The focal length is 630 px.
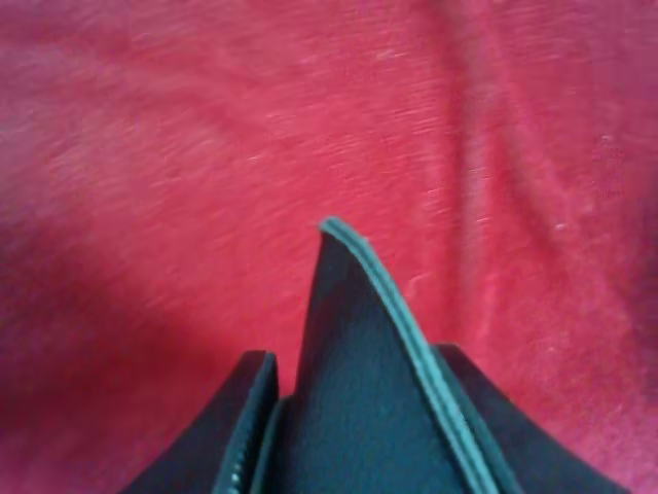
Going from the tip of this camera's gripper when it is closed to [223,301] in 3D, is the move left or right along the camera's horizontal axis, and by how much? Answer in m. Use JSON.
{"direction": "left", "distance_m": 0.043}

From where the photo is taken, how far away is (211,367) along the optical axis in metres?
0.23

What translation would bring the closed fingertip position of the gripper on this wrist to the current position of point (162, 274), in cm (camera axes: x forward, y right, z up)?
(9.8, -6.2, 1.9)

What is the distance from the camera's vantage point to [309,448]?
0.273 ft

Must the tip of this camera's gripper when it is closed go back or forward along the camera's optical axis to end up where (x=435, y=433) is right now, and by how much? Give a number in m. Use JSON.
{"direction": "back", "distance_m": 0.037}

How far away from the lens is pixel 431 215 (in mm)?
259

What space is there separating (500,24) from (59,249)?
19.1 centimetres

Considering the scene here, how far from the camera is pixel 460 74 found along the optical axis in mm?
256

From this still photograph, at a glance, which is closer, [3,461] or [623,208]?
[3,461]

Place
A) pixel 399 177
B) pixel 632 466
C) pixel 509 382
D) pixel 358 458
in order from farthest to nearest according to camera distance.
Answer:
pixel 632 466 → pixel 509 382 → pixel 399 177 → pixel 358 458

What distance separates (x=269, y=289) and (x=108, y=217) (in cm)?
6.2

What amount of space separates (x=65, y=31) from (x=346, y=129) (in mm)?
100

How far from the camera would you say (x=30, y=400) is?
8.12 inches

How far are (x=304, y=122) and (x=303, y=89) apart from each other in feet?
0.04

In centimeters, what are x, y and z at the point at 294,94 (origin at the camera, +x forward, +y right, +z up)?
(22.9, -1.4, 5.6)

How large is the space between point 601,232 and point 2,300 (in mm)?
253

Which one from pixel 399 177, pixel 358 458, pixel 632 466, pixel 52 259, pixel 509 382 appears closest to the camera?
pixel 358 458

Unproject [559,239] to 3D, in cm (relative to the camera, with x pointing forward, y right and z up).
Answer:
(28.8, 10.4, 0.4)

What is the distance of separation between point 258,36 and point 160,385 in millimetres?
127

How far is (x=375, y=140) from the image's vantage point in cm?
24.5

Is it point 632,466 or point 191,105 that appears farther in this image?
point 632,466

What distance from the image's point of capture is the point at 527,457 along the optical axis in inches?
2.81

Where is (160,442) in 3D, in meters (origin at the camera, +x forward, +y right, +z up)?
(0.226, -0.061, -0.069)

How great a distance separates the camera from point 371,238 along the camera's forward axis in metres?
0.25

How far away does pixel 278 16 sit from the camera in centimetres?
22.3

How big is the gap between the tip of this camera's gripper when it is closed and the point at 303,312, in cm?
12.3

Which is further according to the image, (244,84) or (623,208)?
(623,208)
